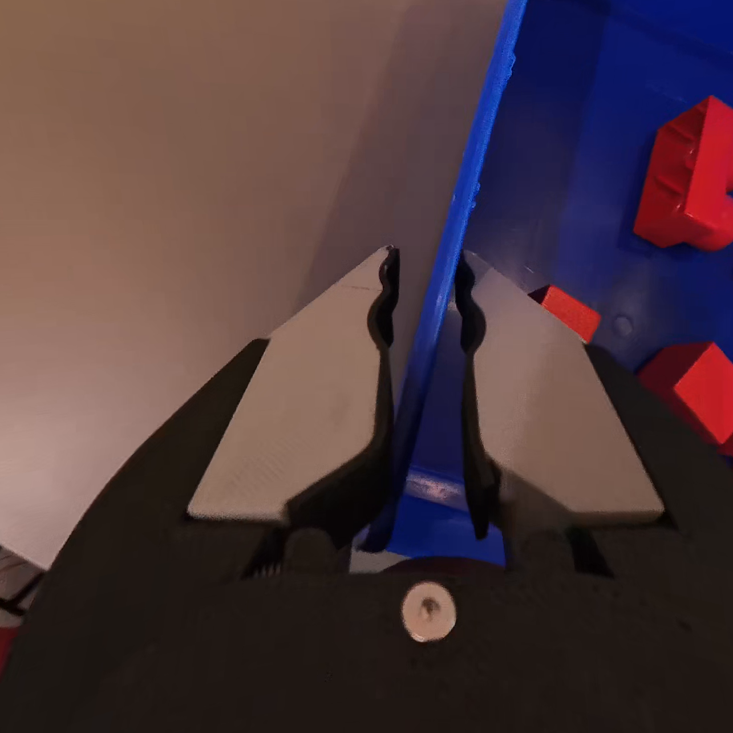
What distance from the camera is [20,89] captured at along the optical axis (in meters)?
0.200

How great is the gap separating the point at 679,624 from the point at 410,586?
29 millimetres

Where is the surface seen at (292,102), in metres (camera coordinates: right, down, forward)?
(-0.033, -0.124, 0.203)

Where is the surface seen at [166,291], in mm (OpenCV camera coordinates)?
(-79, -34, 201)

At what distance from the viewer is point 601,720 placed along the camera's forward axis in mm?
45

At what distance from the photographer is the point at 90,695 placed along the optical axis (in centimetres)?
5.3

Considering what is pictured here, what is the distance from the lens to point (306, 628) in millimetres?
54

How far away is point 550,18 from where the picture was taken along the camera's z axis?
207mm

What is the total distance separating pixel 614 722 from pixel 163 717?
0.041 meters

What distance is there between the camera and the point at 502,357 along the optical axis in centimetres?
8.9

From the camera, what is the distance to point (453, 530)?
0.507 ft

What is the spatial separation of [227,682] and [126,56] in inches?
9.59

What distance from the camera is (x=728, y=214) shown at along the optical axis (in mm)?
177

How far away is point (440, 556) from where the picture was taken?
155 mm

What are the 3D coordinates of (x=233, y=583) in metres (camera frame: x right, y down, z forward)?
(-0.014, 0.024, 0.059)
